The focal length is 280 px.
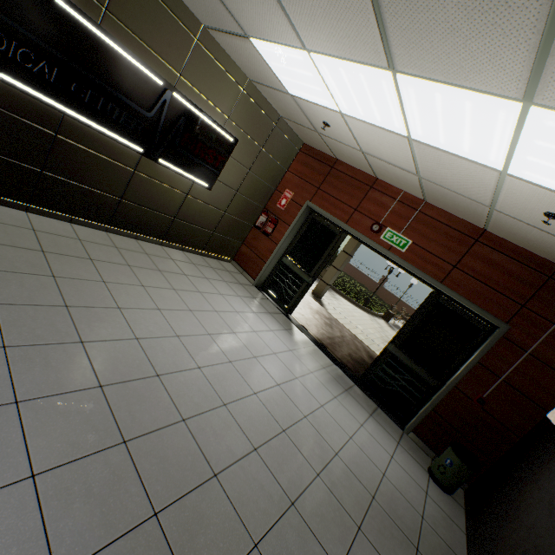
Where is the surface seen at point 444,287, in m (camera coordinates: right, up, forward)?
(2.68, -0.16, 4.45)

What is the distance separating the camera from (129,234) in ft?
15.7

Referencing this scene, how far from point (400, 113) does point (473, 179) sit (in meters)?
1.13

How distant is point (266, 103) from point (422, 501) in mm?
6378

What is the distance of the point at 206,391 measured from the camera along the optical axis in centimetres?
278

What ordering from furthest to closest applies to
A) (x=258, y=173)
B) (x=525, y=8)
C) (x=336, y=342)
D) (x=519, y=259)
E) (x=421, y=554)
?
(x=336, y=342) → (x=258, y=173) → (x=519, y=259) → (x=421, y=554) → (x=525, y=8)

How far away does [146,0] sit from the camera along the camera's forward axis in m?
3.26

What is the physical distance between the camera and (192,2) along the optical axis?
3.32m

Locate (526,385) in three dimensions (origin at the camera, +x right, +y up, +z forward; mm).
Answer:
(3417, -1480, 3803)

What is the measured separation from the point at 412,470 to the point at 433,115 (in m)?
4.20

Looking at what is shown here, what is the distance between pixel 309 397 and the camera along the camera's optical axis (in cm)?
376

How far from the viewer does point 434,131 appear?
2684 millimetres

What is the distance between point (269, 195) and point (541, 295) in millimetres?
5169

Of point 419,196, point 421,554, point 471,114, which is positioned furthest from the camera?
point 419,196

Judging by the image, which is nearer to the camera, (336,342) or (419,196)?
(419,196)

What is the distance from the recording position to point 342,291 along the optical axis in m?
17.0

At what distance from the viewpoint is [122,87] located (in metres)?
3.54

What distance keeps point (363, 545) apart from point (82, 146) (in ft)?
17.5

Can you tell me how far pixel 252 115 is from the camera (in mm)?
5035

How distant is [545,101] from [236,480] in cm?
330

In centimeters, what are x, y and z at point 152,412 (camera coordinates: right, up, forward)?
(-101, -109, 224)

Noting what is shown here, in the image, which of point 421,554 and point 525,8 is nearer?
point 525,8

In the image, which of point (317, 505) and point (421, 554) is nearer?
point (317, 505)
